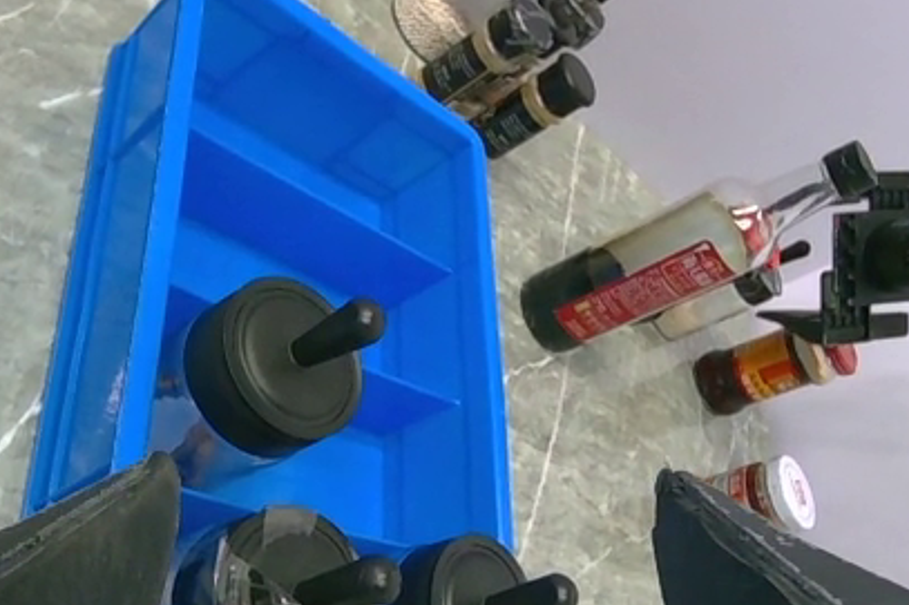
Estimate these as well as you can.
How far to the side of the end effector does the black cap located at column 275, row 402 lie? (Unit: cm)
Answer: 5.4cm to the left.
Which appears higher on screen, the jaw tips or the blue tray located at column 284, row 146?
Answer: The blue tray located at column 284, row 146.
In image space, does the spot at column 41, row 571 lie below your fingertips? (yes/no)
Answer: Yes.
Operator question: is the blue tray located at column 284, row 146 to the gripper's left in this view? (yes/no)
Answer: Yes.
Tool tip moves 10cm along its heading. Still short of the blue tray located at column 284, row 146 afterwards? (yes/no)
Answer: Yes.
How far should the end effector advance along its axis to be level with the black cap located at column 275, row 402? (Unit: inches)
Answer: 4.0in.
